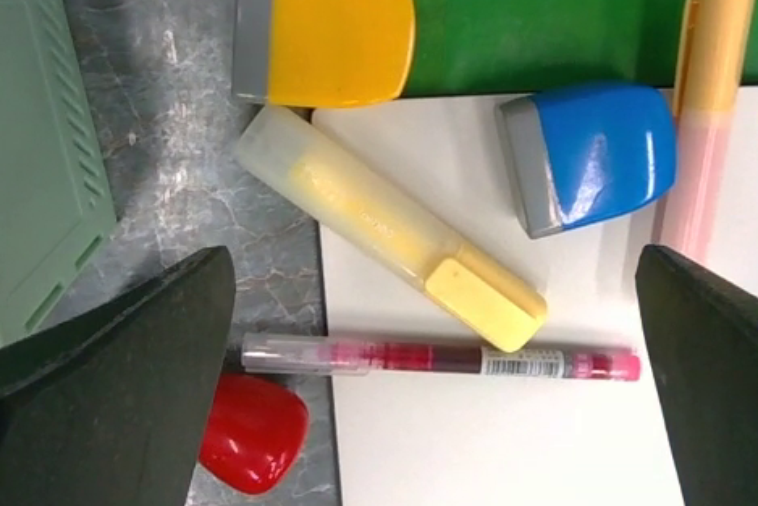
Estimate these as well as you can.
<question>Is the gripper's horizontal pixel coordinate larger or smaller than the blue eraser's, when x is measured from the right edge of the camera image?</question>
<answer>Larger.</answer>
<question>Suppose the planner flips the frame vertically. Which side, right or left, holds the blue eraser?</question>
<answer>Right.</answer>
